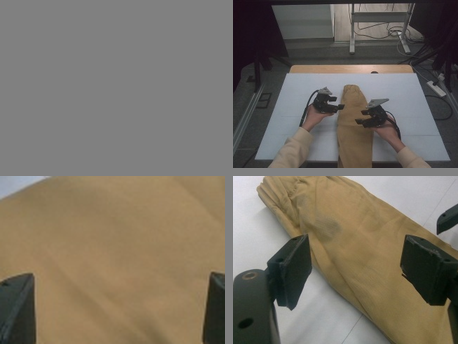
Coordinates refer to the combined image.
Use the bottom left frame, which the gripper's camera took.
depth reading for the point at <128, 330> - 0.154 meters
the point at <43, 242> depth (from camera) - 0.188 meters
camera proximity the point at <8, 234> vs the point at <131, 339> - The point at <131, 339>
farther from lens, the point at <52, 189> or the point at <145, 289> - The point at <52, 189>
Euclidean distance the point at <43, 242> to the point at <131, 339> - 0.075 meters
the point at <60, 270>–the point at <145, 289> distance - 0.045 meters
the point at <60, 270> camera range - 0.176 meters
